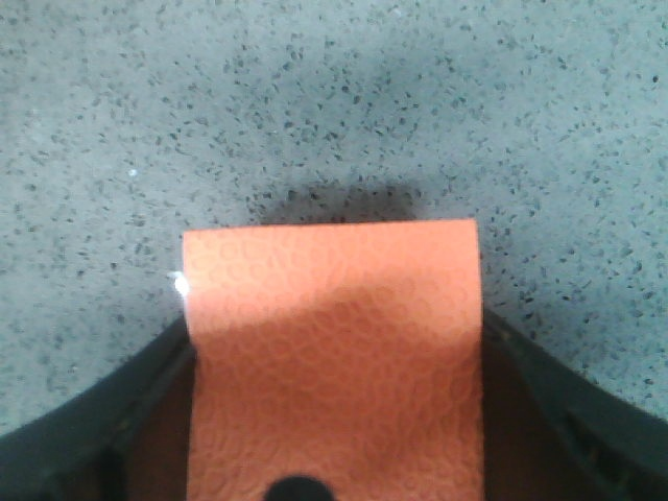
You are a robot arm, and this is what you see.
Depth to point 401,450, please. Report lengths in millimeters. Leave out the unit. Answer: 100
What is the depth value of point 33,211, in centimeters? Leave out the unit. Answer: 16
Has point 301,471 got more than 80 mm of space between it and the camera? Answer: Yes.
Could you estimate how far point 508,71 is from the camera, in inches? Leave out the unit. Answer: 7
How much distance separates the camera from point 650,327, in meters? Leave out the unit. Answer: 0.16
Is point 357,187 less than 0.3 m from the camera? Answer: Yes.
